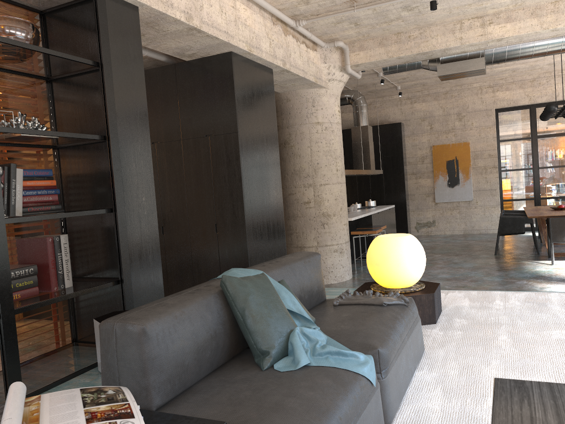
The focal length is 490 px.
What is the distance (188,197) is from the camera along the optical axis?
5499 millimetres

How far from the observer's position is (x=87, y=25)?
3529mm

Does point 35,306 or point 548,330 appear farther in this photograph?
point 548,330

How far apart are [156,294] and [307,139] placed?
435cm

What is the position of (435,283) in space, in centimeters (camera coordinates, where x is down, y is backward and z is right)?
(57, -393, 123)

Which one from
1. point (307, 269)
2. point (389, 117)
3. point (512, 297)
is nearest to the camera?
point (307, 269)

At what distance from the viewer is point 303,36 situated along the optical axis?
6.67 m

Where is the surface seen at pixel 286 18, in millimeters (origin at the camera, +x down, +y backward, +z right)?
(-2303, -5827, 43)

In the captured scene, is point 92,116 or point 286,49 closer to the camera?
point 92,116

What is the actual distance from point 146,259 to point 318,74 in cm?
446

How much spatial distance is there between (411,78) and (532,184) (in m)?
4.17

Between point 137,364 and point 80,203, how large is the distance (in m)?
2.36

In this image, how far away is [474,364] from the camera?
2.81m

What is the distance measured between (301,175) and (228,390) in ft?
19.5

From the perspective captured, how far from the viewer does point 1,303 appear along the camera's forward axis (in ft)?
8.65

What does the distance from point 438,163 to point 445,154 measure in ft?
0.94

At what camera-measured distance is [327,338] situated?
2230 mm

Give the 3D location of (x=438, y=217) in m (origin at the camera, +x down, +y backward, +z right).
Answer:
(0.15, -12.92, 4.13)

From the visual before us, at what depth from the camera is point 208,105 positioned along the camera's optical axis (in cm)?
530

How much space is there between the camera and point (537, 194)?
39.7 feet

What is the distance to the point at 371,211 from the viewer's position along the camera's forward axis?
9.82m

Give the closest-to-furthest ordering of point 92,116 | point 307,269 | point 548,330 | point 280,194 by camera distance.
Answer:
1. point 307,269
2. point 548,330
3. point 92,116
4. point 280,194

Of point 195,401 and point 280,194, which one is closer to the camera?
point 195,401
